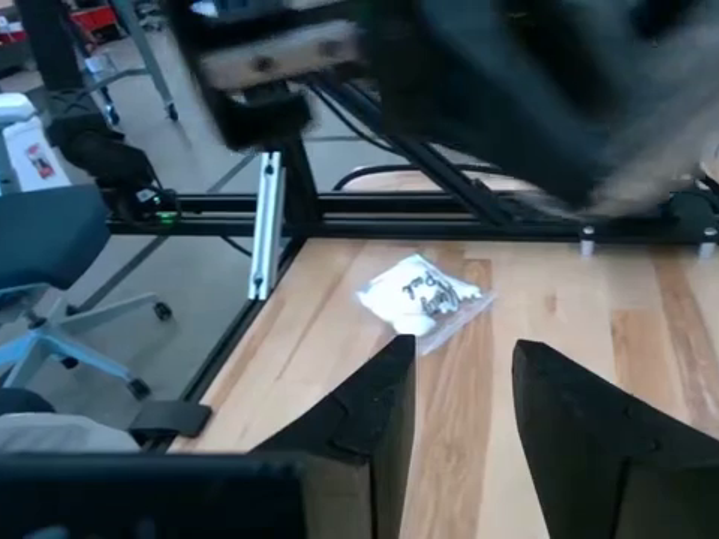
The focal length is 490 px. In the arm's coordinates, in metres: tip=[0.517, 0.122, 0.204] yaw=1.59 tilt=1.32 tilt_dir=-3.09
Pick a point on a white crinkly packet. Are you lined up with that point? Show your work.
White crinkly packet: pixel (421, 294)
Where the gripper would land if lowered straight down: below the image
Error right in the image ≈ -0.033 m
Error up in the image ≈ 0.258 m
Image right, in the arm's axes = (cos(yaw), sin(yaw)) = (cos(1.59), sin(1.59)) = (-0.019, 1.000)
Image up, in the arm's axes = (-sin(yaw), cos(yaw)) = (-1.000, -0.019)
Move = error right × image right + error up × image up = -0.033 × (-0.019, 1.000) + 0.258 × (-1.000, -0.019) = (-0.257, -0.038) m
Target = tip + move = (0.517, 0.122) + (-0.257, -0.038) = (0.260, 0.084) m
Length of the move = √((-0.257)² + (-0.038)²) = 0.260 m
Lined up (within 0.02 m)? 0.260 ≥ 0.02, so no
